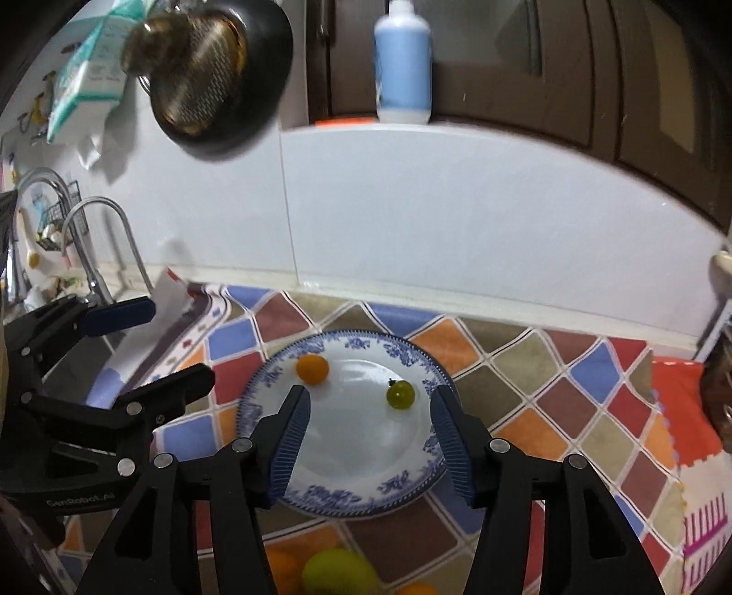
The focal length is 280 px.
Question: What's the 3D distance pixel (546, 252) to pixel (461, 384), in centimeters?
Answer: It comes to 18.1 centimeters.

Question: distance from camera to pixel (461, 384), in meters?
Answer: The depth is 0.296 meters.

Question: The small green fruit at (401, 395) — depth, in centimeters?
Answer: Looks like 26.2 centimeters.

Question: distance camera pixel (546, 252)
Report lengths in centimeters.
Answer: That's 27.1 centimeters.

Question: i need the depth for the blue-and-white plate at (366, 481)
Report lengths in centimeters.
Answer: Roughly 20.7 centimeters from the viewpoint.

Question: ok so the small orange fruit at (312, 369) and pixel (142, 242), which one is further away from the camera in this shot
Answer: Pixel (142, 242) is the farther one.

